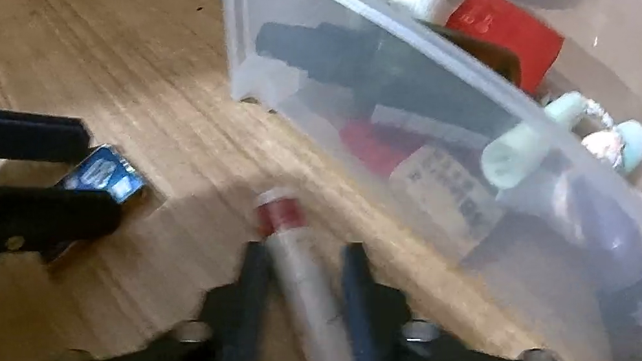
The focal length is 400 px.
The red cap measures 1.5 centimetres across.
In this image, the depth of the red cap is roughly 12.6 centimetres.
